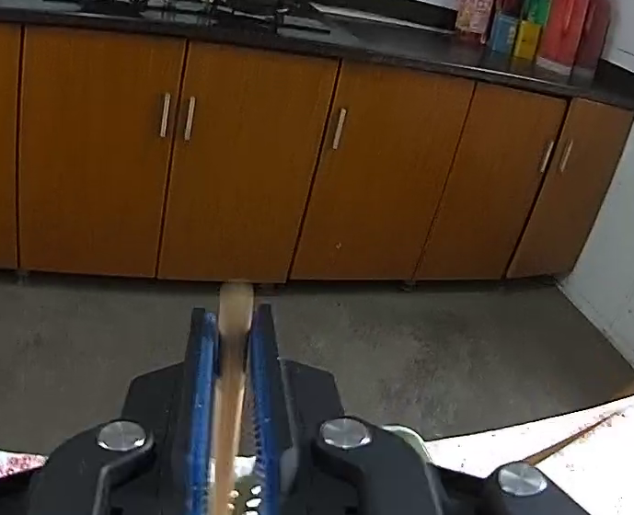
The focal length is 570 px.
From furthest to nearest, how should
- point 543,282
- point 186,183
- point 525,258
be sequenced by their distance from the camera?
point 543,282 → point 525,258 → point 186,183

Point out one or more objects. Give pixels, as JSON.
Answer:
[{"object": "wooden chopstick", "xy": [231, 412]}]

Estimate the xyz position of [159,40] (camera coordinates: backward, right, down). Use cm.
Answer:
(-118.2, -35.0, -48.8)

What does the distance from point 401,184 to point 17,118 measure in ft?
3.45

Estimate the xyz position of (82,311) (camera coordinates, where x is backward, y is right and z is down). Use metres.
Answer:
(-1.432, -0.622, 0.157)

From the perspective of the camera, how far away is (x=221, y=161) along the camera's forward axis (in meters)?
1.40

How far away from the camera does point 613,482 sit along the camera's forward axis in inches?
19.47

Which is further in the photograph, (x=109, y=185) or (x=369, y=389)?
(x=369, y=389)

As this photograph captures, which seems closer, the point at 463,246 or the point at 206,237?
the point at 206,237

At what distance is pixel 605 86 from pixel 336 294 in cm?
122.2

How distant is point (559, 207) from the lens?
1.89 meters

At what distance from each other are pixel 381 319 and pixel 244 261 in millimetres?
465

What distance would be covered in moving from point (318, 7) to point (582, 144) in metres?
1.02

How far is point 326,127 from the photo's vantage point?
144.1cm

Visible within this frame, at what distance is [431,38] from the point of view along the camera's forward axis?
175.4cm

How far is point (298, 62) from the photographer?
1317 millimetres

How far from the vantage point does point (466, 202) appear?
5.694 feet

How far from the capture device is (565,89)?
64.03 inches
